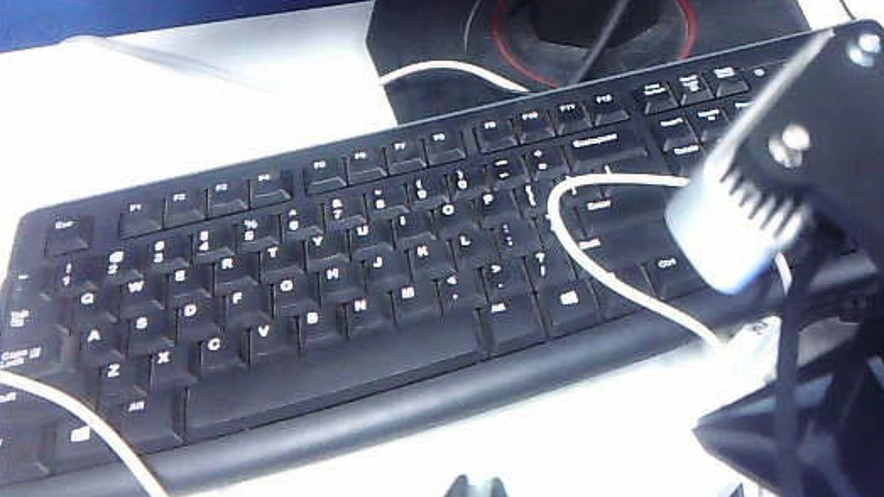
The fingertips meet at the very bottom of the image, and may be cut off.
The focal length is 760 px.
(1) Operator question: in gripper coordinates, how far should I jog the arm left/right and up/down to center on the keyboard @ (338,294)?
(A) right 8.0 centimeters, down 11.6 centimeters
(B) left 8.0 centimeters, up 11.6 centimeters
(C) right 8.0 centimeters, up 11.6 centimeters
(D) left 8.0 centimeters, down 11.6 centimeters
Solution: D
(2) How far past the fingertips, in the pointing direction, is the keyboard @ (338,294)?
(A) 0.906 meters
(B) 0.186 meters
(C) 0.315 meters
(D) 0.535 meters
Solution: B
